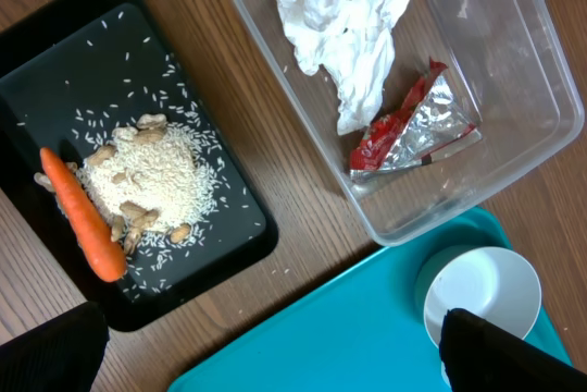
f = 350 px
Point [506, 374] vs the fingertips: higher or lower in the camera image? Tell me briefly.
Point [506, 374] is lower in the camera image.
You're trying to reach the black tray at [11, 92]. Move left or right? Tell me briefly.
Hmm, left.
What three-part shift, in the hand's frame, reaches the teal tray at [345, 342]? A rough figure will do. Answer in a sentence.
It's 0.08 meters right, 0.24 meters down and 0.21 meters forward.
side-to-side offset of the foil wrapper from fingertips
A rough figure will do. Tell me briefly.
Roughly 0.13 meters right for the foil wrapper.
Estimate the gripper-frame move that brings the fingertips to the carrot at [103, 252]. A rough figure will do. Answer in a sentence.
The fingertips will meet the carrot at [103, 252] after a gripper-frame move of 0.16 meters left, 0.12 meters down and 0.20 meters forward.
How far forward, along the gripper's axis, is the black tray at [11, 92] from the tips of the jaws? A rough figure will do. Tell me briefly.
Still 0.25 meters.
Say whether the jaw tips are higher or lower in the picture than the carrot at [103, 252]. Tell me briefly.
The jaw tips are lower in the picture.
